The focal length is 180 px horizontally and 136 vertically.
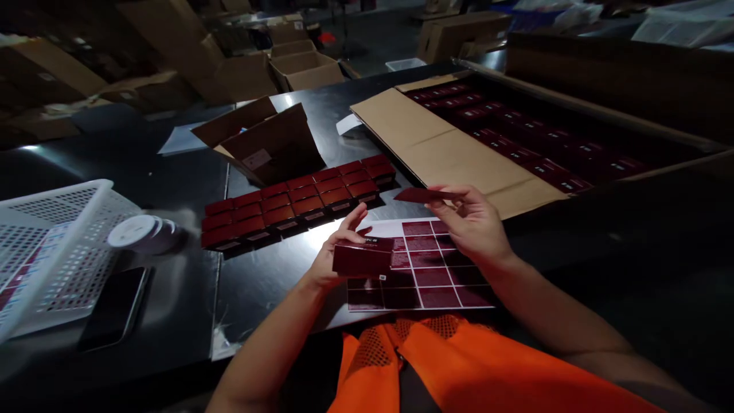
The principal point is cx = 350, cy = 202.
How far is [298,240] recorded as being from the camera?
1.304 ft

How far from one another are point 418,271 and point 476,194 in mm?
223

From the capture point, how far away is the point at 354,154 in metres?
0.574

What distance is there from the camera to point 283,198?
1.312ft

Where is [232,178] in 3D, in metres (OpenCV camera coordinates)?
(-0.357, -0.098, 0.549)

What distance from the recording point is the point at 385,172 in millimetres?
418

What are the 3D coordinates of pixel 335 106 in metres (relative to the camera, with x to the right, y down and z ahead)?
(-0.058, -0.533, 0.753)

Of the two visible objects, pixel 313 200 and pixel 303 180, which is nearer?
pixel 313 200

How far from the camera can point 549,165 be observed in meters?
0.397

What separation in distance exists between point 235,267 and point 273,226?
0.456 feet

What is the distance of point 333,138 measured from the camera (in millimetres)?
637

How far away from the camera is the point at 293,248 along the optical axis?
38.5cm

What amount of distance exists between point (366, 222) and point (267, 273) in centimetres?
24.3

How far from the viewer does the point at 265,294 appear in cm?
33.6

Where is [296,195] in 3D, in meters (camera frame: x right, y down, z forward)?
(-0.118, -0.022, 0.401)

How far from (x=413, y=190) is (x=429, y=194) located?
0.019 metres

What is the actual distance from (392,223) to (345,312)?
0.226 m

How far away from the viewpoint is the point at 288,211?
0.377m

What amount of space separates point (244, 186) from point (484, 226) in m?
0.569
